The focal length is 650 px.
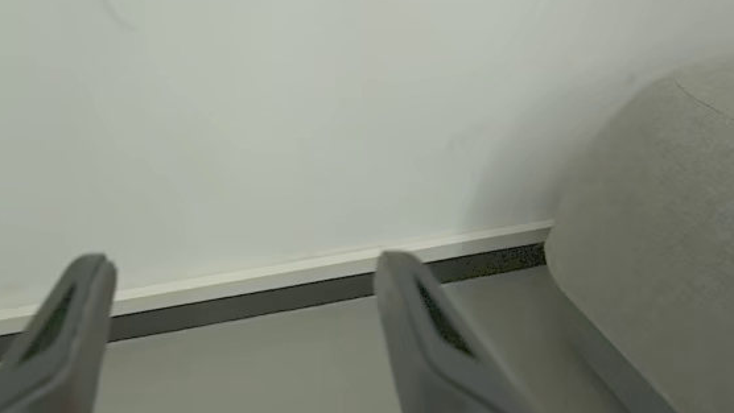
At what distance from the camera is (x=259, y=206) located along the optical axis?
2.218ft

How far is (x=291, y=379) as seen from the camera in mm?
689

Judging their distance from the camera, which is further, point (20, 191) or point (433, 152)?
point (433, 152)

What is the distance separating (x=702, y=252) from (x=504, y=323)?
11.52 inches

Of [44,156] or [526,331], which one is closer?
[44,156]

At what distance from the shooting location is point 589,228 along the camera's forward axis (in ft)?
2.169

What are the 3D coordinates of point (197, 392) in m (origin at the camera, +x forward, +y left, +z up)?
(0.653, 0.176, -0.196)

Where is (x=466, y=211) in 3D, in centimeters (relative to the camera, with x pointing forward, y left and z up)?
(80.9, -11.5, -0.7)

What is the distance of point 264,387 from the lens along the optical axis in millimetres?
674

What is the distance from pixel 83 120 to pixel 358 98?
26.7cm

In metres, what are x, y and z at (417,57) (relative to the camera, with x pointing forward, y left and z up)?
(0.656, -0.047, 0.146)

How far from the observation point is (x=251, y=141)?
2.063 ft

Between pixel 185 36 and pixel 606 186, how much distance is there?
1.317 feet

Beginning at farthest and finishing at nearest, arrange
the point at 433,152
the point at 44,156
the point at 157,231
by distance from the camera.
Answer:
the point at 433,152 → the point at 157,231 → the point at 44,156

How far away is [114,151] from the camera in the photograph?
0.570 m

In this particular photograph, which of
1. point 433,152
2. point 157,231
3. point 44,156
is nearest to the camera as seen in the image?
point 44,156

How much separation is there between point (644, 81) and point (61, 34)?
2.088 ft

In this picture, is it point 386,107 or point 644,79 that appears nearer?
point 386,107

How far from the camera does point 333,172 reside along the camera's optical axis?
693 millimetres

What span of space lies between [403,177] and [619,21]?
0.272 m

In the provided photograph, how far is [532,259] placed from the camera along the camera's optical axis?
2.923 ft

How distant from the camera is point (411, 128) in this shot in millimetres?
702

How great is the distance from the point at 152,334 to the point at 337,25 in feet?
1.298
